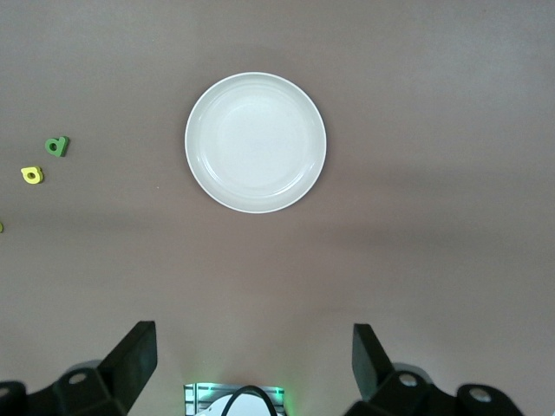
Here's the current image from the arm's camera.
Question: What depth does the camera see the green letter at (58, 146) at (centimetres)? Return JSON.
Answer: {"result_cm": 48.3}

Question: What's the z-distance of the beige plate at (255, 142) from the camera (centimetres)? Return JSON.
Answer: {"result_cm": 48.6}

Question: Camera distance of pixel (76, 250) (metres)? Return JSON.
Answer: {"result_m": 0.549}

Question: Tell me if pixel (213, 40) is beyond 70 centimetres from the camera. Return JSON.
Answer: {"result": false}

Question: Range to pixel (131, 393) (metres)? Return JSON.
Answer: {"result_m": 0.125}

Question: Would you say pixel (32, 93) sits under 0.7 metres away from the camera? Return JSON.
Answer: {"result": true}

